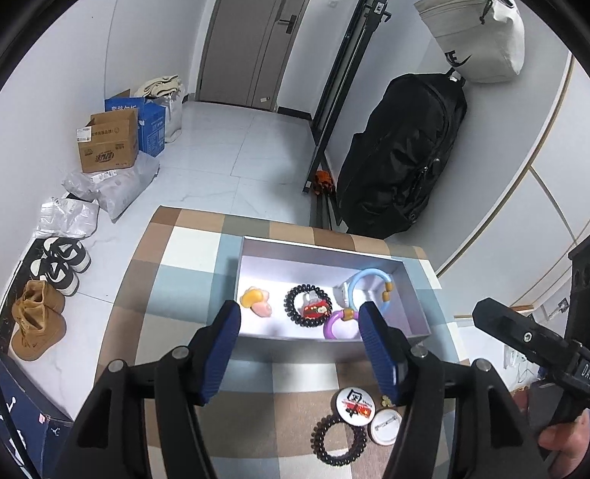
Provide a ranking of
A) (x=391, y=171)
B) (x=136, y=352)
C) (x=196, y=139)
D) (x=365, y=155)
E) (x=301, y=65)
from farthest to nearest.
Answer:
(x=301, y=65), (x=196, y=139), (x=365, y=155), (x=391, y=171), (x=136, y=352)

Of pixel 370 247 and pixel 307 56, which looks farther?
pixel 307 56

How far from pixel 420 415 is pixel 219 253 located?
0.26 metres

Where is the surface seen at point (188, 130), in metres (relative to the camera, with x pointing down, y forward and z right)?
(-0.789, 1.435, -0.766)

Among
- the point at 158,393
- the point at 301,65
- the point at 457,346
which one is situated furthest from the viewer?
the point at 301,65

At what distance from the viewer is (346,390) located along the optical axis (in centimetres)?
18.4

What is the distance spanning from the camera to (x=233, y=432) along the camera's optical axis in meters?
0.14

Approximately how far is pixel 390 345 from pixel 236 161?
134.7 cm

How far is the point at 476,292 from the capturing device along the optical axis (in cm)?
57.7

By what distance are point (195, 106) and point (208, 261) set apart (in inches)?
88.60

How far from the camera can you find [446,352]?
23.9cm

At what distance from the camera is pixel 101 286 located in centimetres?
55.3

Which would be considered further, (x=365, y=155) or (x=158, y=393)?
(x=365, y=155)

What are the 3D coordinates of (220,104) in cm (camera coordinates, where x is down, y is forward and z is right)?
(-138.4, 202.9, -76.3)

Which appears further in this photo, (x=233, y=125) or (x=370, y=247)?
(x=233, y=125)

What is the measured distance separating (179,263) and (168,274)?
1.9cm

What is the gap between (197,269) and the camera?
0.24 meters

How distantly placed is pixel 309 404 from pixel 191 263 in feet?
0.63

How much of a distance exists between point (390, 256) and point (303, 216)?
0.74 m

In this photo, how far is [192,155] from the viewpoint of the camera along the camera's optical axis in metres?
1.20

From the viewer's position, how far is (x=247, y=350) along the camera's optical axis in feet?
0.55

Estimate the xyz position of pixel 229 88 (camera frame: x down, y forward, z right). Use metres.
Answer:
(-1.542, 1.973, -0.674)

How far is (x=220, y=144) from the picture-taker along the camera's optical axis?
1382 millimetres
